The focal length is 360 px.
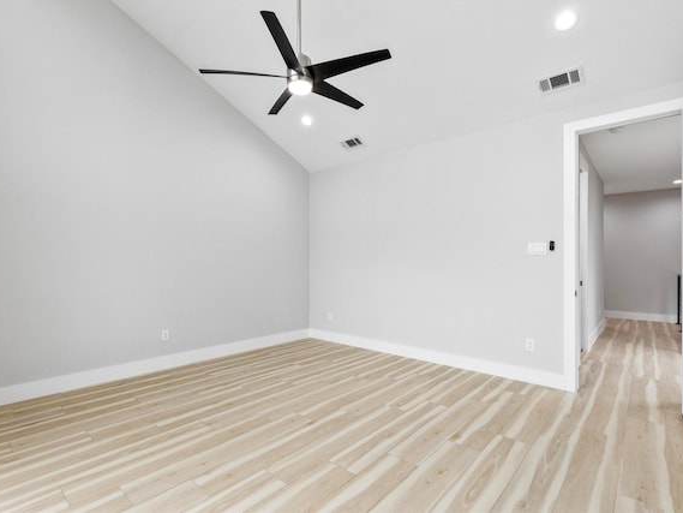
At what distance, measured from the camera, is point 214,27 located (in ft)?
12.2

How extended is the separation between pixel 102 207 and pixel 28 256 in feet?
2.43

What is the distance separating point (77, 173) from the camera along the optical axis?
11.4 ft

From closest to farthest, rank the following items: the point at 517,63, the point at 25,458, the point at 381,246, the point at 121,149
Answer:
the point at 25,458 < the point at 517,63 < the point at 121,149 < the point at 381,246

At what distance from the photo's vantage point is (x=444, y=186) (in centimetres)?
416

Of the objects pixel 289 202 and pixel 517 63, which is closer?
pixel 517 63

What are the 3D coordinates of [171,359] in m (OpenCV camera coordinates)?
(-1.91, 1.16, 4.09)

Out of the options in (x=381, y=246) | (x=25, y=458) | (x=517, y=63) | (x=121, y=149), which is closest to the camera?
(x=25, y=458)

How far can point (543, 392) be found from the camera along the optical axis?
127 inches

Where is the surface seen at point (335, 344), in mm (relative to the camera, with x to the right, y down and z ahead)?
(-82, 1276, 5241)

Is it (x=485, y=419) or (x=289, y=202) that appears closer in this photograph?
(x=485, y=419)

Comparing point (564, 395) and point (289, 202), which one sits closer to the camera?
point (564, 395)

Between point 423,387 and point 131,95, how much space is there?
4206 mm

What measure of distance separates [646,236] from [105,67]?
30.8ft

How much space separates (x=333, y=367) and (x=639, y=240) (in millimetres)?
7144

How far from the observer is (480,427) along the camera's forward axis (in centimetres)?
258

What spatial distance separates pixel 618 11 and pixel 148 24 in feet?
14.1

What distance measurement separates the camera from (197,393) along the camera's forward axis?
10.8 feet

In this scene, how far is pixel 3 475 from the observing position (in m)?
2.05

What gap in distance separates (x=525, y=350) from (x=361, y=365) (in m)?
1.73

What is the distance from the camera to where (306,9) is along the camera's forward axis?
3.18m

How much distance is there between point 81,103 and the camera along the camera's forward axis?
11.5 ft

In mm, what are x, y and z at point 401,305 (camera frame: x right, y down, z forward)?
(771, 630, 4585)
